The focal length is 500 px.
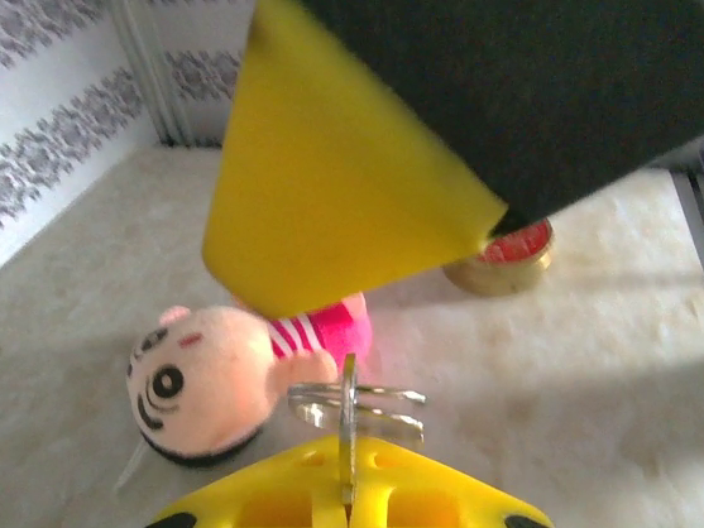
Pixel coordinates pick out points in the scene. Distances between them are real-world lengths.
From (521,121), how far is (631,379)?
0.384m

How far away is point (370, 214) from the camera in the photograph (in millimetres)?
55

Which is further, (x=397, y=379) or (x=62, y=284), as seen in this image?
(x=62, y=284)

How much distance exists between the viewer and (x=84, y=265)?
53.4 centimetres

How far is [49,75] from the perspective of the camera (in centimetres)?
58.7

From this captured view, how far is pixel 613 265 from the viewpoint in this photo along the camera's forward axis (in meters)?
0.456

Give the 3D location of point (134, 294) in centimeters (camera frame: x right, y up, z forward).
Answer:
(-21.8, -3.1, 49.3)

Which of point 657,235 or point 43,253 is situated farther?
point 43,253

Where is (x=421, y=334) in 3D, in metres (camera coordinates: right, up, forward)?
(0.059, -0.060, 0.421)

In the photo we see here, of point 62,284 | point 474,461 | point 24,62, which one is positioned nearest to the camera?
point 474,461

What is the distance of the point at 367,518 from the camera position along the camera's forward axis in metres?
0.063

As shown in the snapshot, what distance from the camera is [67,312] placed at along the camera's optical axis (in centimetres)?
48.2

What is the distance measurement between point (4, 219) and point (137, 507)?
390mm

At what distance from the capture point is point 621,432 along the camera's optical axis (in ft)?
1.105

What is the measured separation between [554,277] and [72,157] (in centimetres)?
58.6

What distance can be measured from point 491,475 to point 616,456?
8.4 centimetres

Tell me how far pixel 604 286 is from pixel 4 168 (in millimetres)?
629

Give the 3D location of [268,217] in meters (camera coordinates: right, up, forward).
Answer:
(-0.010, 0.006, 0.061)

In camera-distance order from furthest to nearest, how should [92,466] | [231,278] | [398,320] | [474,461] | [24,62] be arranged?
[24,62], [398,320], [92,466], [474,461], [231,278]

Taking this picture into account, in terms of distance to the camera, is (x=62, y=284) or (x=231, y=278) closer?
(x=231, y=278)

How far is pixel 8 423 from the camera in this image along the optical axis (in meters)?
0.391

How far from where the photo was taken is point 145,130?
0.750 metres

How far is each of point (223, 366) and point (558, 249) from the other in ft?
1.106
